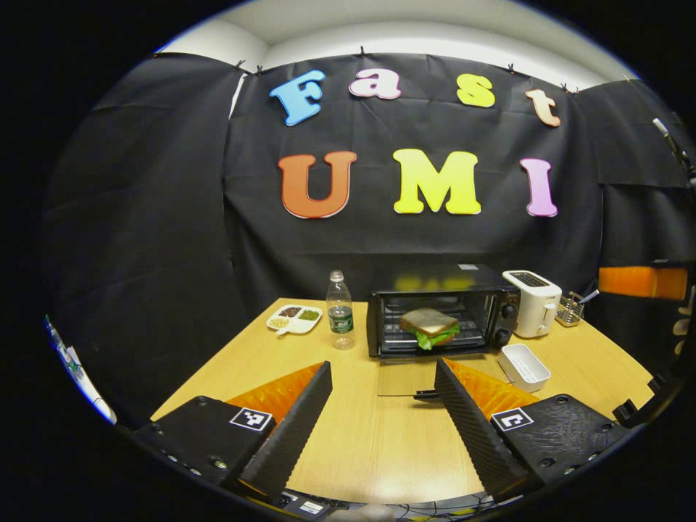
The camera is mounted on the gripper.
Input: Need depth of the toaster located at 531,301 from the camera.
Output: Estimated at 427 millimeters.
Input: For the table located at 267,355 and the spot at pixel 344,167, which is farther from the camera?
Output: Probably the spot at pixel 344,167.
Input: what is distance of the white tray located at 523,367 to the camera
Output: Its depth is about 340 millimeters.
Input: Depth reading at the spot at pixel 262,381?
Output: Around 415 millimeters.
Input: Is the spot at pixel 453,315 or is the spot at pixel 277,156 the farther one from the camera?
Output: My answer is the spot at pixel 277,156.
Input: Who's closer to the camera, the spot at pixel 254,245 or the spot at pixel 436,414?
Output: I'd say the spot at pixel 436,414.
